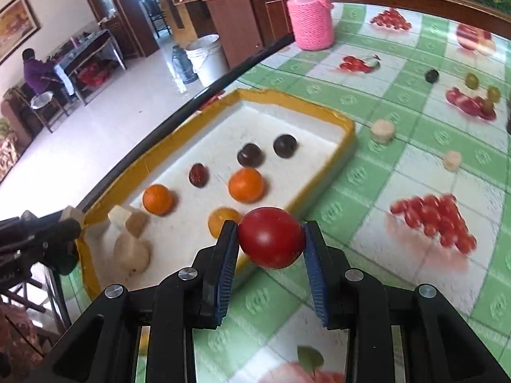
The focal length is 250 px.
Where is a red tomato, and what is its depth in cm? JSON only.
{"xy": [270, 237], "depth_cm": 10.3}
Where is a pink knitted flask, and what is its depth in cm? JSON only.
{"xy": [310, 14], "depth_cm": 37.2}
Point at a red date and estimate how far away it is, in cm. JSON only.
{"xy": [198, 173], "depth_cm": 27.1}
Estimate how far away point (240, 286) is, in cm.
19.0
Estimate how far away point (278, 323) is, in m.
0.166
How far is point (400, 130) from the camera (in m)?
0.263
